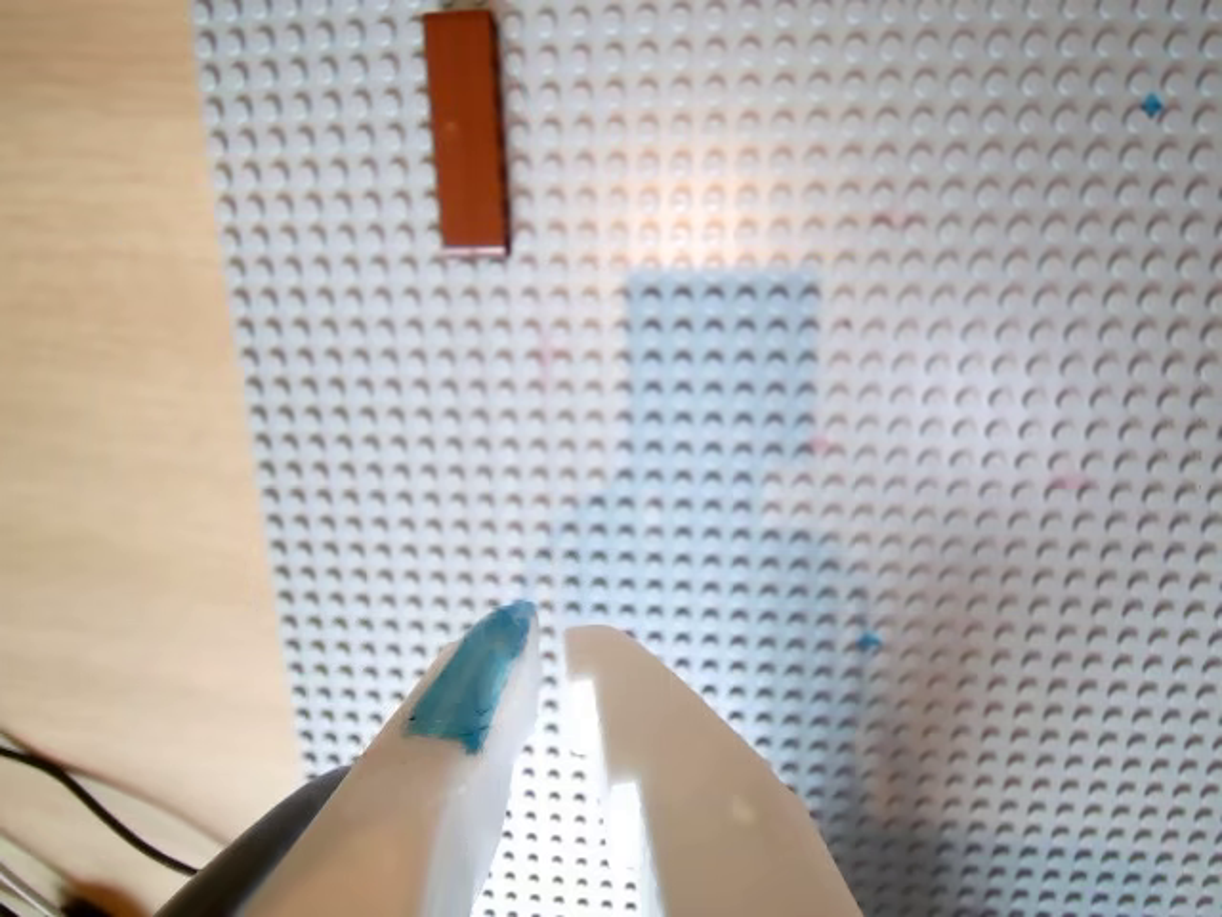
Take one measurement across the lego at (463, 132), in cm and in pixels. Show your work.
Physical span ≈ 1.6 cm
Edge pixels: (431, 135), (504, 130)
Span in the image = √((504 − 431)² + (135 − 130)²) = 73 px
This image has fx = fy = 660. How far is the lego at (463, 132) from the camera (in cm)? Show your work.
Distance from the camera = focal length × physical span ÷ span in the image = 660 × 1.6 ÷ 73 = 14.5 cm
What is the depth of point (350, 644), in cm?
19.3
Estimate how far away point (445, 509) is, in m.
0.176
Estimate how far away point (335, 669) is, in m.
0.197
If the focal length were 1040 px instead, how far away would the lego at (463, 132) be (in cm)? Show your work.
Distance from the camera = focal length × physical span ÷ span in the image = 1040 × 1.6 ÷ 73 = 22.8 cm
